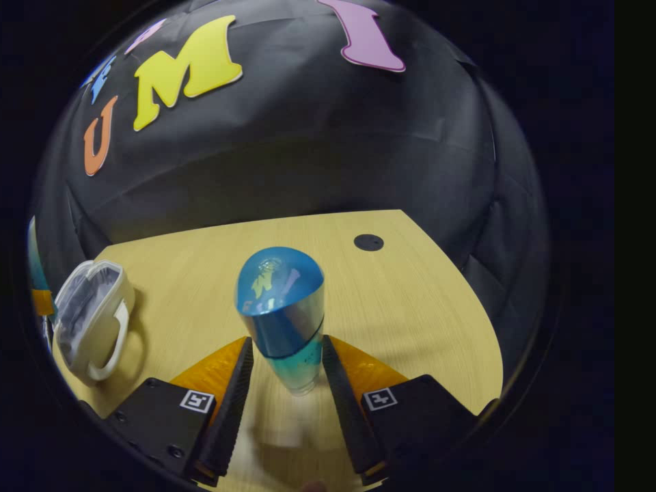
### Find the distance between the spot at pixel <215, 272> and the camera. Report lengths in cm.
About 37.7 centimeters.

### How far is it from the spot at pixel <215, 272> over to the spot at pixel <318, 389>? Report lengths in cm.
Approximately 30.1 centimeters.

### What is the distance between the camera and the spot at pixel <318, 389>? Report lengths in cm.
Depth: 18.9 centimeters.

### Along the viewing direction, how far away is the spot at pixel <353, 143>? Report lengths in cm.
50.2 centimeters.

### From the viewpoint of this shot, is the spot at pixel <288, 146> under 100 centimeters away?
Yes

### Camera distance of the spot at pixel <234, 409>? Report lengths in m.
Roughly 0.070 meters from the viewpoint.

